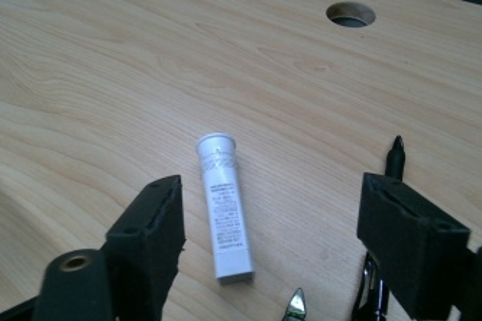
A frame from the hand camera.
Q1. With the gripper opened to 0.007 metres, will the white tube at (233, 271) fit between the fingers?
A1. No

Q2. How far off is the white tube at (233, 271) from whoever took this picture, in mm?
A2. 155 millimetres

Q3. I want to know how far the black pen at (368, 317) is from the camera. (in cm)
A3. 15.6 centimetres

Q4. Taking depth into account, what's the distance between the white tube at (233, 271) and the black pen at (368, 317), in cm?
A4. 7.1 centimetres

